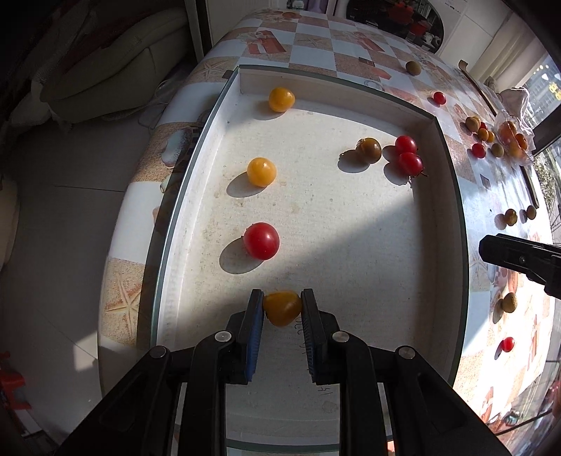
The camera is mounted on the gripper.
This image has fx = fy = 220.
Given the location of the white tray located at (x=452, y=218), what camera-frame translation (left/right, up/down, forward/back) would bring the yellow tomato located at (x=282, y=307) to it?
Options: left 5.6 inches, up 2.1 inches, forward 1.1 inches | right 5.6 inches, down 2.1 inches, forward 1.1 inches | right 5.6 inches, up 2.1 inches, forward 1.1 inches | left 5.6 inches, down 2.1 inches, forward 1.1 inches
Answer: right 5.6 inches, up 2.1 inches, forward 1.1 inches
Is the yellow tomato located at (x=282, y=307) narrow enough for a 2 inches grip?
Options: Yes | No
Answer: Yes
